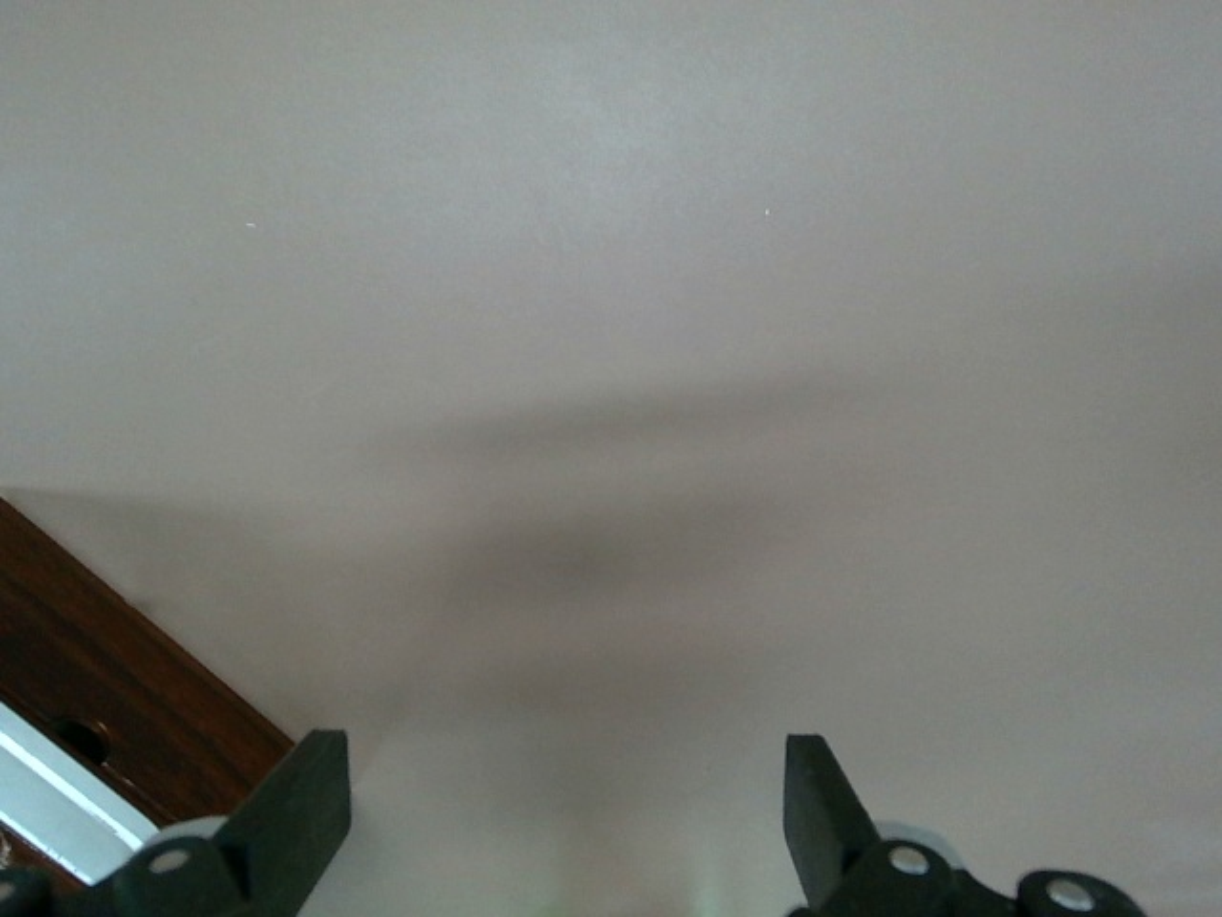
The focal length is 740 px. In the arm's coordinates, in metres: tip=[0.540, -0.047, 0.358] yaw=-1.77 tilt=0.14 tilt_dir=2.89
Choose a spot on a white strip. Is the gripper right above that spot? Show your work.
White strip: at (50, 812)
Spot straight below the gripper: (599, 382)
Error right in the picture: about -0.303 m
Error up in the picture: about -0.201 m
Picture right, in the arm's axes = (cos(yaw), sin(yaw)) = (cos(-1.77), sin(-1.77)) = (-0.198, -0.980)
Picture up, in the arm's axes = (-sin(yaw), cos(yaw)) = (0.980, -0.198)
Move = error right * picture right + error up * picture up = -0.303 * (-0.198, -0.980) + (-0.201) * (0.980, -0.198) = (-0.137, 0.337) m
Goal = tip + move = (0.540, -0.047) + (-0.137, 0.337) = (0.403, 0.290) m
Distance to move = sqrt((-0.137)^2 + 0.337^2) = 0.364 m
Lined up (within 0.02 m)? 0.364 >= 0.02, so no
